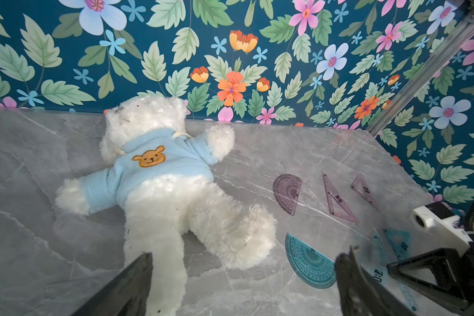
### Loading items starting from the right side of the image, is the plush toy at (159, 183) loaded before or after the purple ruler at (333, 194)?
After.

### After rotating the photo 90 degrees counterclockwise, is the plush toy at (159, 183) lower or higher than the purple ruler at (333, 194)?
Lower.

### A laser rangefinder at the camera fires one pulse that strikes both the plush toy at (159, 183) and the purple ruler at (333, 194). Does the reflection off the plush toy at (159, 183) come back later?
No.

